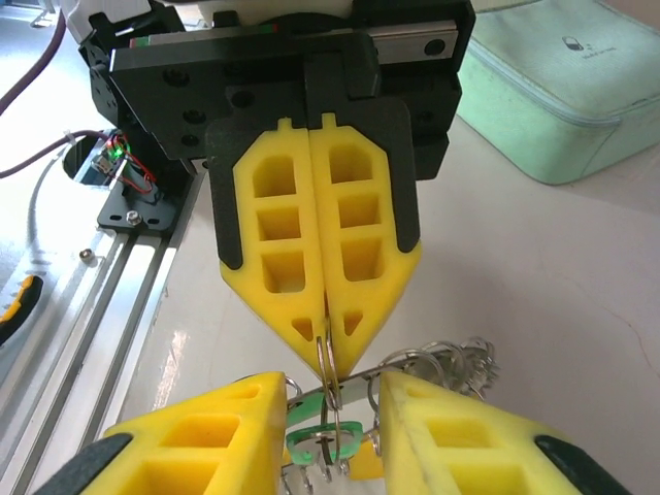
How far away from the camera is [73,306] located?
0.325 metres

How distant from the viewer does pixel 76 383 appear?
0.292 meters

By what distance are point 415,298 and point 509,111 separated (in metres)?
0.246

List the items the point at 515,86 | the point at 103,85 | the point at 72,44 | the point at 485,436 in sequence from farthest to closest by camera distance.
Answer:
the point at 72,44, the point at 515,86, the point at 103,85, the point at 485,436

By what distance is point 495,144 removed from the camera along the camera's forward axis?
18.87 inches

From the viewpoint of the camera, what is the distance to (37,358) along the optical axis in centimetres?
29.9

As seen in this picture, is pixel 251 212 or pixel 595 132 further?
pixel 595 132

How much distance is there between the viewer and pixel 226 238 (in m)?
0.100

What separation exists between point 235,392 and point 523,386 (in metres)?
0.301

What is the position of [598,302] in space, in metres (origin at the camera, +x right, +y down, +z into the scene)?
(0.247, 0.050, 0.366)

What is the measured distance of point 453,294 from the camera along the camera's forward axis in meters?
0.360

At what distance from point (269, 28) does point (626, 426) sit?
36.3cm

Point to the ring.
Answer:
(328, 375)

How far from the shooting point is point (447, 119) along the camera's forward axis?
14.2cm

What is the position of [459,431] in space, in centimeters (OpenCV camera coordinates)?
(2.4, 3.3, 7.3)

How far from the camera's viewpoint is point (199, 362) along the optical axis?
307 millimetres

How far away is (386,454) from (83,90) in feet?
1.866

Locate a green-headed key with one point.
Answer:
(331, 440)

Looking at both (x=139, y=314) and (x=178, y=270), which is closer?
(x=139, y=314)
